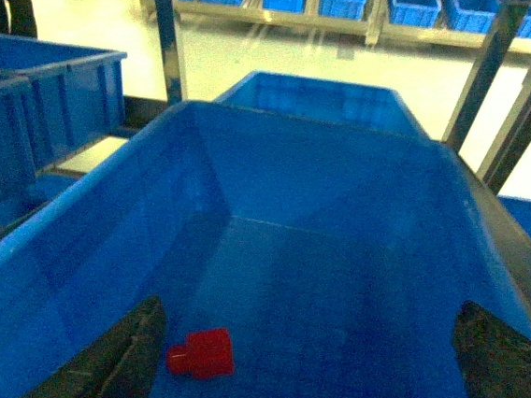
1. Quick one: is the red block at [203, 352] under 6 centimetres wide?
yes
